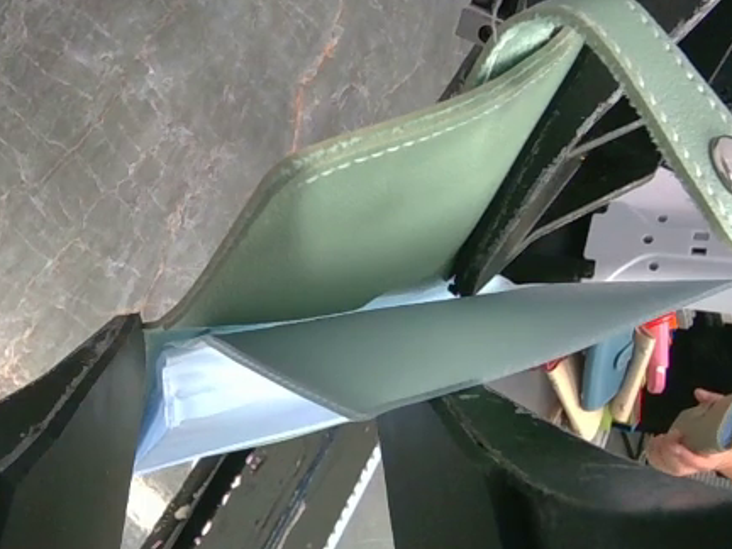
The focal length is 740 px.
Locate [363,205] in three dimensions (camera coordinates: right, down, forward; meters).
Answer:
(-0.001, -0.011, 0.119)

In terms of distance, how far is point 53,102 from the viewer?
1.101 feet

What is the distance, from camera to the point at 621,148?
0.635 ft

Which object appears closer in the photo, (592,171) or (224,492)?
(592,171)

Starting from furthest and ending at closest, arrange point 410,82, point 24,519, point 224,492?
point 410,82 > point 224,492 > point 24,519

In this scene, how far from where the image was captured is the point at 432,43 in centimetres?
62.5

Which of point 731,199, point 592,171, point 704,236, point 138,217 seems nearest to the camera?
point 731,199

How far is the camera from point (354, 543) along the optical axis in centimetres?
57.5

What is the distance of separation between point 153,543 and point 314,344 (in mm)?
344

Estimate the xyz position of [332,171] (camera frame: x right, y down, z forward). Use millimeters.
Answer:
(-5, -15, 110)

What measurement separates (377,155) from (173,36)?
323 millimetres

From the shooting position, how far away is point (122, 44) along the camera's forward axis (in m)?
0.366

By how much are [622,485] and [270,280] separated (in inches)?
2.62

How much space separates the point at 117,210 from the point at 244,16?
0.504 ft

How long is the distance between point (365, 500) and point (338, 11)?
1.207 feet

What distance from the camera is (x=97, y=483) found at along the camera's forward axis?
0.098 m

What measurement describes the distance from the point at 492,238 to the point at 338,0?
410mm

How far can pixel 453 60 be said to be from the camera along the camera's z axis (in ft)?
2.155

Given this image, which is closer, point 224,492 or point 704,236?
point 224,492

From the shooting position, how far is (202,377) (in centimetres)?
14.0

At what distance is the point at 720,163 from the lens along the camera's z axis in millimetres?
113

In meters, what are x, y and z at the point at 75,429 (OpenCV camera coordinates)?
(-0.036, 0.019, 0.087)

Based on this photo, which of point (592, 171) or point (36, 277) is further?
point (36, 277)
